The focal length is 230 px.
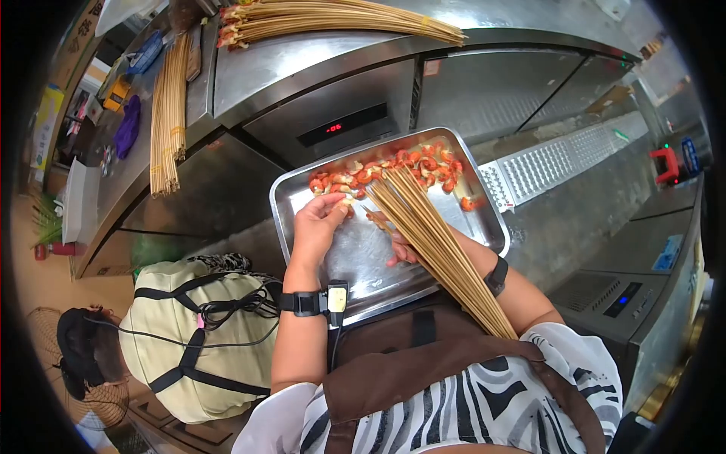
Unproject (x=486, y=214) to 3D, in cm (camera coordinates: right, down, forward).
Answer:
(23.3, -1.0, 40.3)

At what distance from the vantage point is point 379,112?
1.639 feet

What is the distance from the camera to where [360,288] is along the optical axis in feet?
1.346

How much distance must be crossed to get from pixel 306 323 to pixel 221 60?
1.679ft

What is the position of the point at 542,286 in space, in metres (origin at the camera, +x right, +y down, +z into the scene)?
(0.855, 0.323, 0.845)

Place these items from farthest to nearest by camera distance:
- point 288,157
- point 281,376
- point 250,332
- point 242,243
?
point 242,243
point 288,157
point 250,332
point 281,376

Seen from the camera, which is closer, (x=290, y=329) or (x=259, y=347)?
(x=290, y=329)

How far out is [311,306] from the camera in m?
0.308

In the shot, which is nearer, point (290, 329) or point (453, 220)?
point (290, 329)

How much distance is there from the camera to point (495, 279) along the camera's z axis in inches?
11.48

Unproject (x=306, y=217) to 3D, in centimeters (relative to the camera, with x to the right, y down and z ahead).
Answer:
(-8.8, -0.4, 34.1)

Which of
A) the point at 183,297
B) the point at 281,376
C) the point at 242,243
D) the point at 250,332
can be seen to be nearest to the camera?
the point at 281,376

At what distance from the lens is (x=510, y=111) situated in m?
0.977

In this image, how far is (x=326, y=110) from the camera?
0.445 meters

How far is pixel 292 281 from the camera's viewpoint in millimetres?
312

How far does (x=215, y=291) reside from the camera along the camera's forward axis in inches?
16.21

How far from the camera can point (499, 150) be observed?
1.016 meters

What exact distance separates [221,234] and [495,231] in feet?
4.260

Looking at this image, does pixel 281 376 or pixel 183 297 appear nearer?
pixel 281 376

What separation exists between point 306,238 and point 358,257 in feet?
0.425

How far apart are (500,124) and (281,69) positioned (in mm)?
1146

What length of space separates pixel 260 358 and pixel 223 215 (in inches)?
35.92

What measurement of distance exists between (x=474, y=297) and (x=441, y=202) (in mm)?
214
